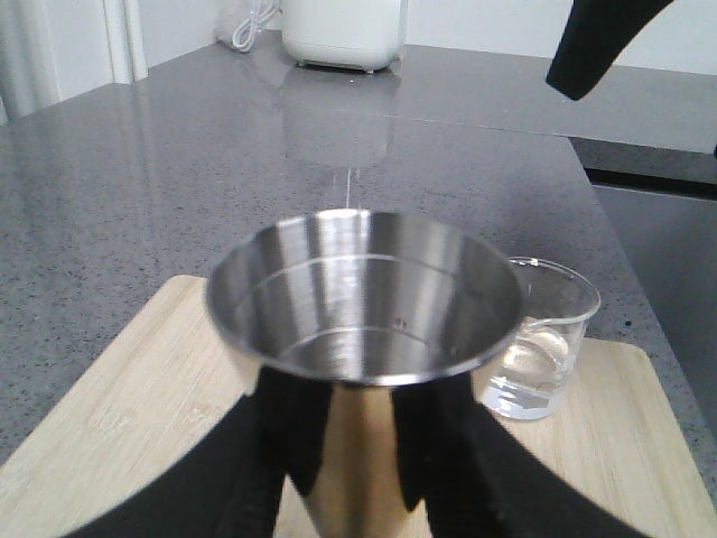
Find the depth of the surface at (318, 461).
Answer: 8cm.
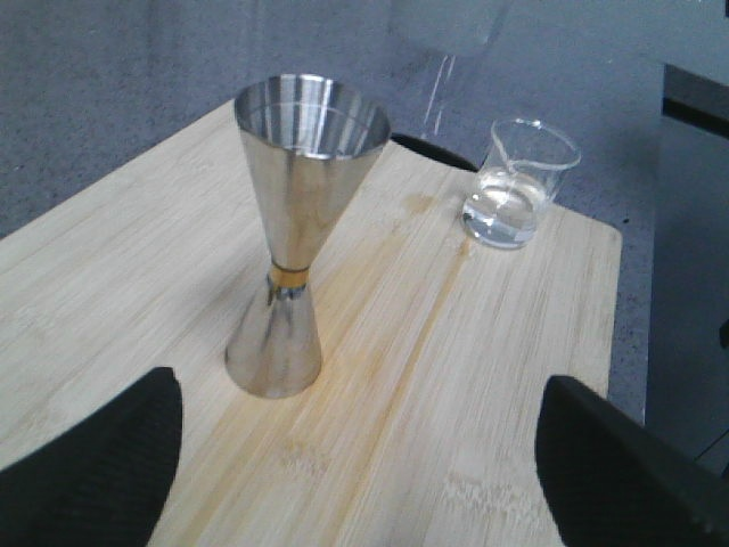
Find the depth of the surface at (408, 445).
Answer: 23cm.
